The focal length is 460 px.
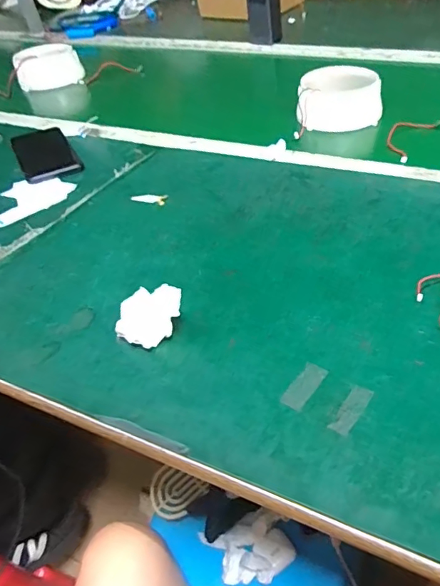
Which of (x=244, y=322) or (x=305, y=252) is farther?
(x=305, y=252)

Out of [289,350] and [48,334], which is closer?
[289,350]

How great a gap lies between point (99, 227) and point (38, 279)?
9.7 cm

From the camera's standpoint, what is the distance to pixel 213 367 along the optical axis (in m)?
0.357

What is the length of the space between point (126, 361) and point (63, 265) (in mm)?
167

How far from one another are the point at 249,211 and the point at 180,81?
1.329 metres

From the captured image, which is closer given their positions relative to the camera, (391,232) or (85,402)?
(85,402)

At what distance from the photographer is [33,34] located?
1287 millimetres

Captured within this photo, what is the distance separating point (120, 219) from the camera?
0.554 metres

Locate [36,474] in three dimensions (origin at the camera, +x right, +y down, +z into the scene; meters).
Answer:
(-0.276, 0.284, 0.747)

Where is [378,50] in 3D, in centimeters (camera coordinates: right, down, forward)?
(31.3, -46.8, 87.5)

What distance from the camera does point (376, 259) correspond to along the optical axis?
0.424 metres

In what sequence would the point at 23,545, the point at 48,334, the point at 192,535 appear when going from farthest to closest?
the point at 23,545 > the point at 192,535 > the point at 48,334

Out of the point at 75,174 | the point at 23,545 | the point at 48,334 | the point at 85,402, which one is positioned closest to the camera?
the point at 85,402

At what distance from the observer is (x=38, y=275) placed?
49.2 centimetres

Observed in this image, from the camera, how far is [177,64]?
5.370 ft

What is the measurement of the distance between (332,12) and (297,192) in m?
0.838

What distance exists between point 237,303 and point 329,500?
193 millimetres

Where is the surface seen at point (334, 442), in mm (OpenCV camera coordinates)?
(76, 98, 288)

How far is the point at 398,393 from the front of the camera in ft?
1.006

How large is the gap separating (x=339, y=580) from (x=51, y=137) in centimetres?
73.1

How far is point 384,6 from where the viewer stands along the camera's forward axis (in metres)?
1.104

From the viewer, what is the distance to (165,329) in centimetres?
38.1
